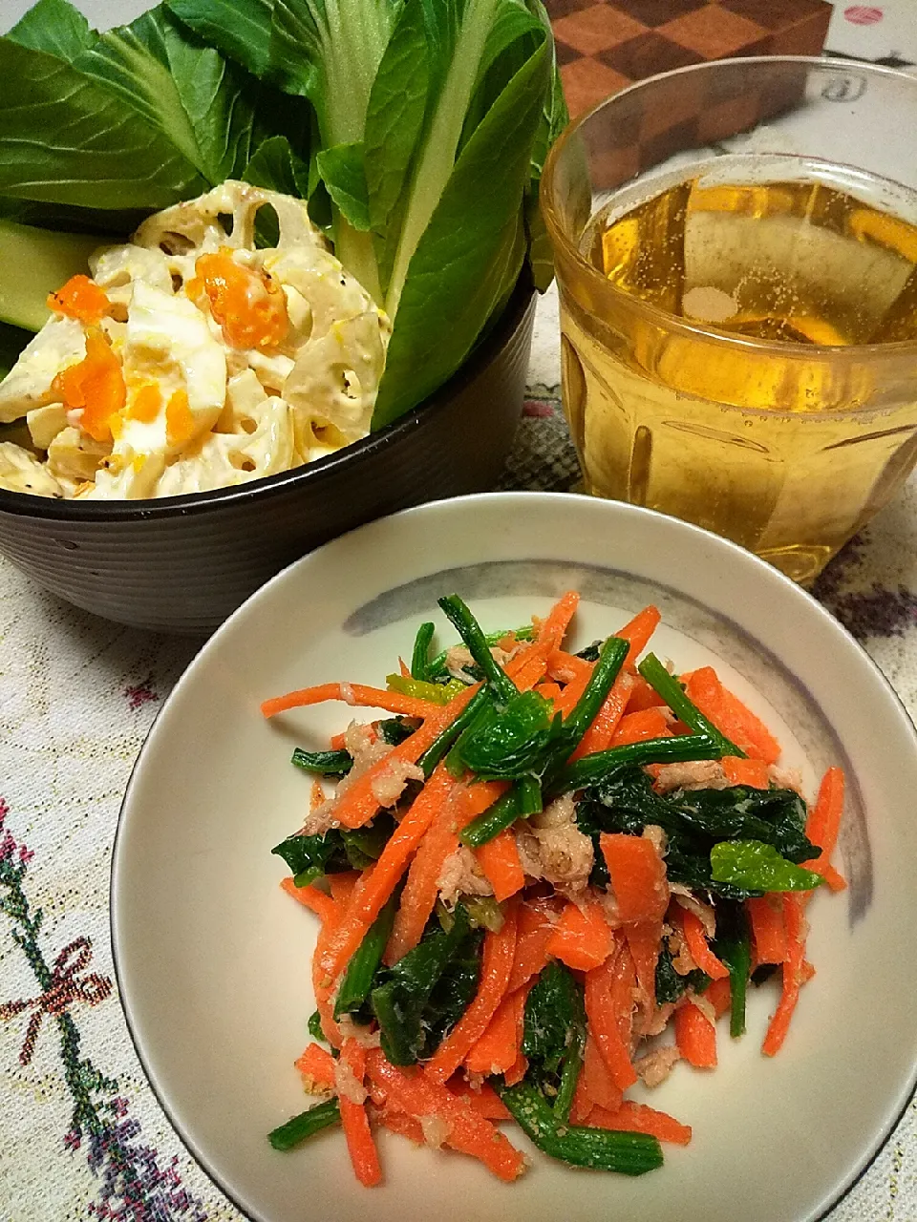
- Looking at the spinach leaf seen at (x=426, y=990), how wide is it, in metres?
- 0.017 metres.
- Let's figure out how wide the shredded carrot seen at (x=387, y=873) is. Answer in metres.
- 0.005 metres.
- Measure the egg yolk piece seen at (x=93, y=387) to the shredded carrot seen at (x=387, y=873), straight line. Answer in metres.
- 0.124 metres.
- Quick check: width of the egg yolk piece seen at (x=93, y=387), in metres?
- 0.016 metres.
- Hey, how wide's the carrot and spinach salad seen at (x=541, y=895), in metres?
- 0.112 metres.
